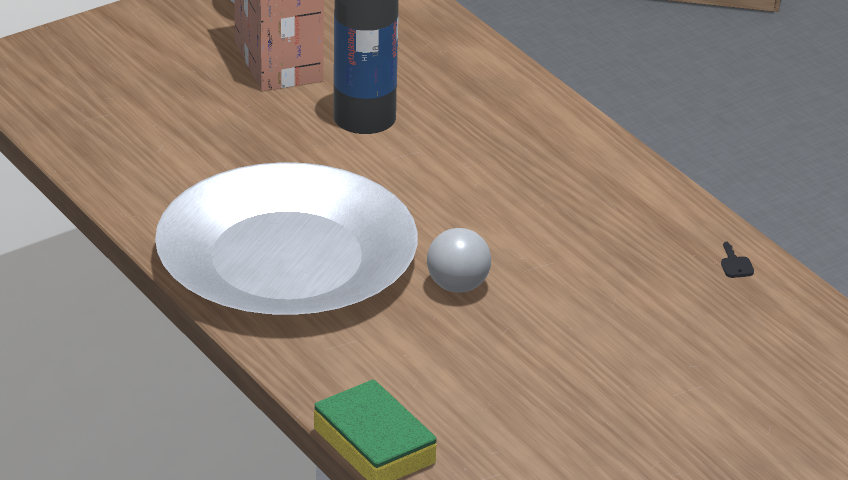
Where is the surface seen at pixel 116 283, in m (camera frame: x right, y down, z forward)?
(-0.345, 0.049, 3.327)

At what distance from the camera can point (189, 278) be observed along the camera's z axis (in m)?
2.59

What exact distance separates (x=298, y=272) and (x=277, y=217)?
0.09 meters

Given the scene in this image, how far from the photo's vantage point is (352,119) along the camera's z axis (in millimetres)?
2807

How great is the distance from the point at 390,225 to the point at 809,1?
2341mm

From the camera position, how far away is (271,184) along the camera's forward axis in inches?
106.87

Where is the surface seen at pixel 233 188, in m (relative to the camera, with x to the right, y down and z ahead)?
(-0.174, -0.047, 2.705)

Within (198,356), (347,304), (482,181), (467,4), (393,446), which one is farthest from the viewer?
(467,4)

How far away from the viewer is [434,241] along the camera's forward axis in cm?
259.5

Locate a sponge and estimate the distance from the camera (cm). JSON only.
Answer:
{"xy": [375, 432], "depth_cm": 240.8}

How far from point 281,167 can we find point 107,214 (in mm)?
165

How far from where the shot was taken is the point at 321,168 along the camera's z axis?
2723 millimetres

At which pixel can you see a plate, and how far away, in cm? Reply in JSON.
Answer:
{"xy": [286, 238], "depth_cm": 266.6}

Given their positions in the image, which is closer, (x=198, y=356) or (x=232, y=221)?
(x=232, y=221)

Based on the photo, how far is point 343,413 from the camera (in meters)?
2.43

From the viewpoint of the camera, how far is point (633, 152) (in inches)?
110.22

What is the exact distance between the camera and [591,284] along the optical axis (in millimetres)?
2627

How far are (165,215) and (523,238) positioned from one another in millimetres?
323

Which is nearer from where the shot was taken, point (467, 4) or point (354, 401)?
point (354, 401)
